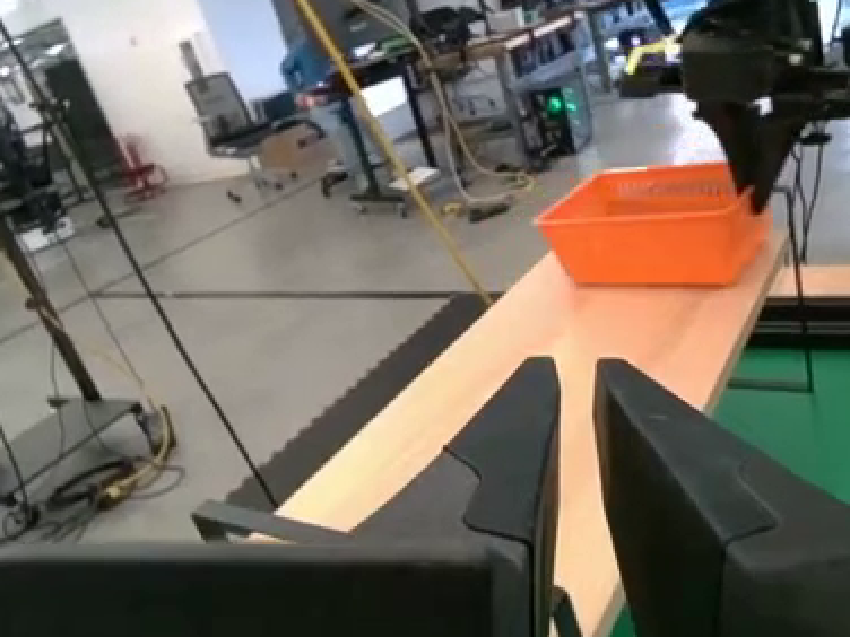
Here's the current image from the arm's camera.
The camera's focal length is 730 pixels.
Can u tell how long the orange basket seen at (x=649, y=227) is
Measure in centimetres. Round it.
16 centimetres
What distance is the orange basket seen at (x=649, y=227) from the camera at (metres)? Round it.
0.50 metres
